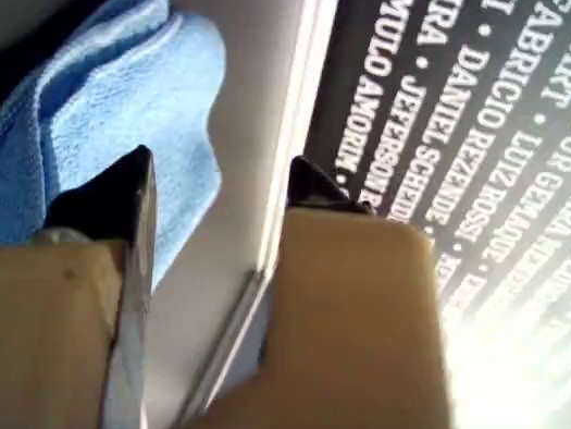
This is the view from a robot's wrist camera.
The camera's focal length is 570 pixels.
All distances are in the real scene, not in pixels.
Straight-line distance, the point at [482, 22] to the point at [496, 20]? 1.2 cm
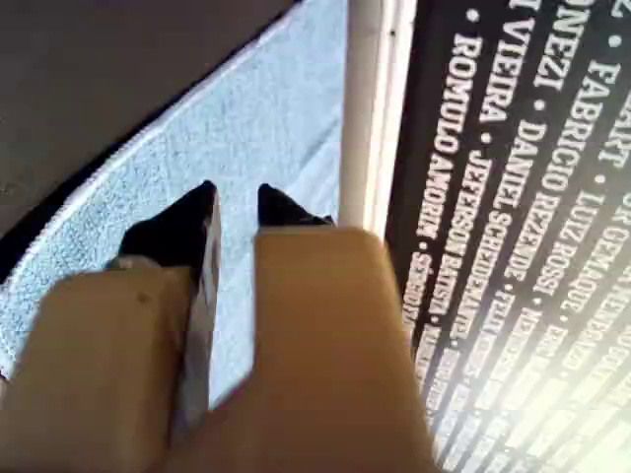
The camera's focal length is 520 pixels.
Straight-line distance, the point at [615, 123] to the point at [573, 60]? 8.2 cm
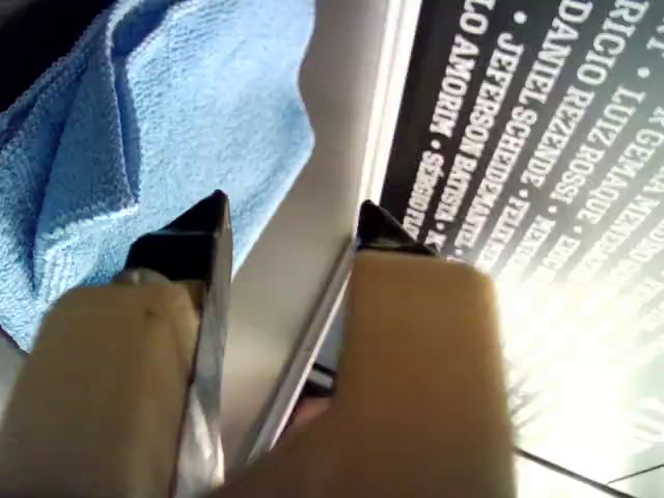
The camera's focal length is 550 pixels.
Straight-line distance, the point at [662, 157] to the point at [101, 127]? 63.9 cm
